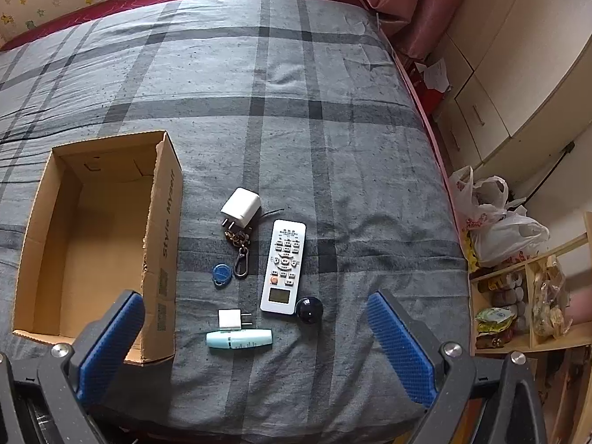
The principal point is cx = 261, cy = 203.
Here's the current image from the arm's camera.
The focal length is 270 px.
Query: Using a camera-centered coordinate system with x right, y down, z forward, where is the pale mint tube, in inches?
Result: -1.7, 6.5, 12.9
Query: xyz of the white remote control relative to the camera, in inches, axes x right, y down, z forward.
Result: 1.1, 4.6, 14.2
